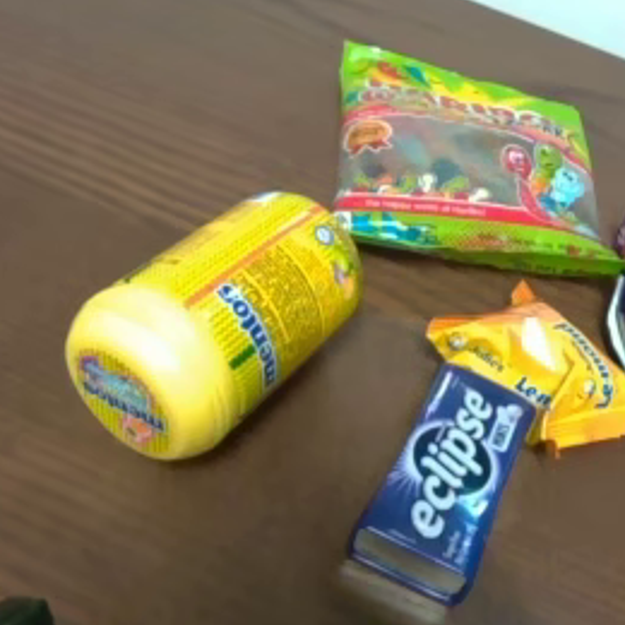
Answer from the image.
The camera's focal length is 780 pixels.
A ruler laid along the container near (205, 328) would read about 9.9 centimetres.
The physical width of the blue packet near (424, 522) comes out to 3.4 centimetres.
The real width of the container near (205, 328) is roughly 5.2 centimetres.
